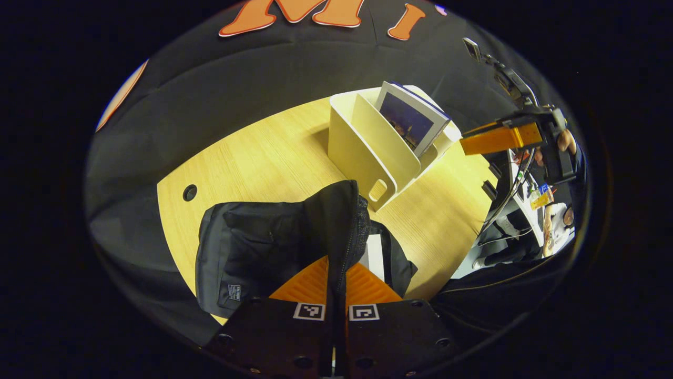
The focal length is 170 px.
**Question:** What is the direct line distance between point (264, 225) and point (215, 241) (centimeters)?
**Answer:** Just about 10.7 centimeters.

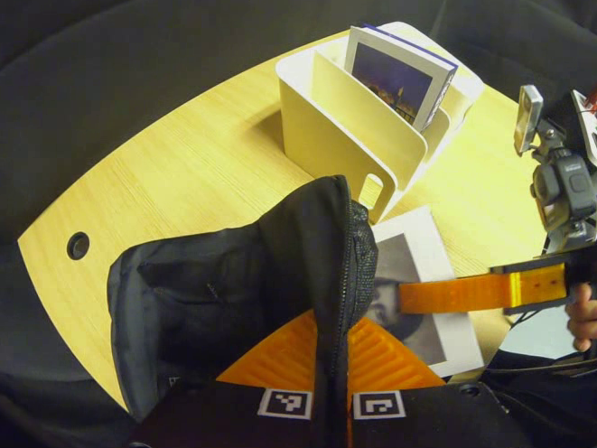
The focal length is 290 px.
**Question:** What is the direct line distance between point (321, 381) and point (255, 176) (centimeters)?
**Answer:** Just about 41.2 centimeters.

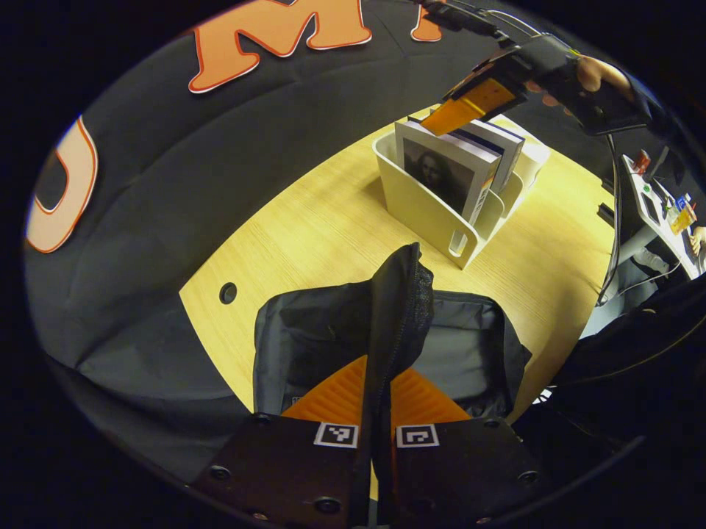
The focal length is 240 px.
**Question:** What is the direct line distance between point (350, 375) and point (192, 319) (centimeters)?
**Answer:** Just about 59.1 centimeters.

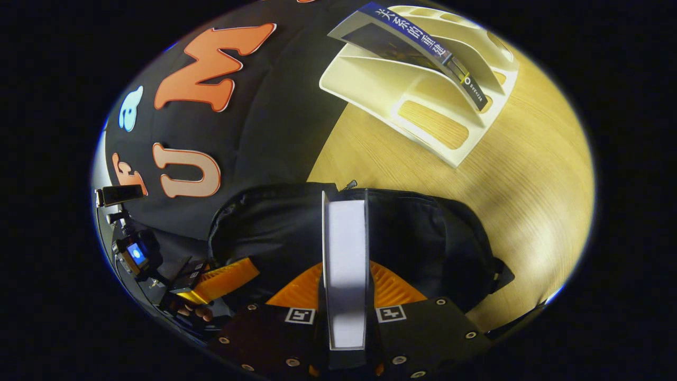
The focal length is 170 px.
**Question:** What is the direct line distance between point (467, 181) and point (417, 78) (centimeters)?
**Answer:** Just about 27.1 centimeters.

